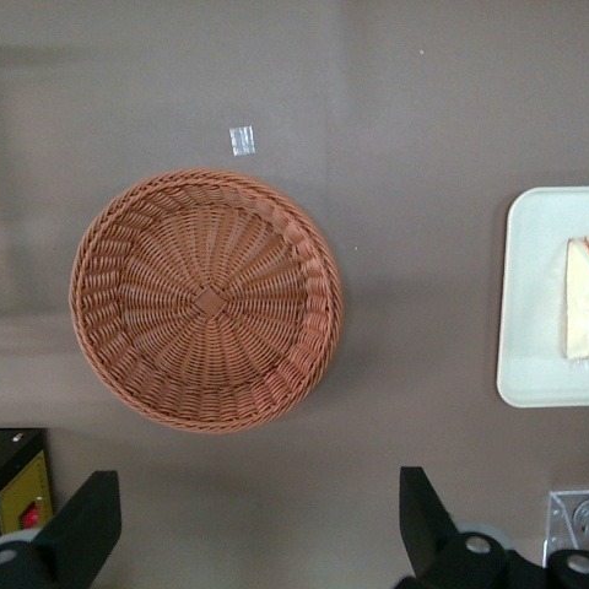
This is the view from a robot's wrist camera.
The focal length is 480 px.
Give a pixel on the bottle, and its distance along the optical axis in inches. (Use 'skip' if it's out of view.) skip
What distance is the reddish-brown wicker basket @ (206, 298) from the robot's fingertips, in inches? (Use 'skip' if it's out of view.) Approximately 15.9 in
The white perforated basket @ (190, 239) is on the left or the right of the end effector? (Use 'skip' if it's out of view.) skip
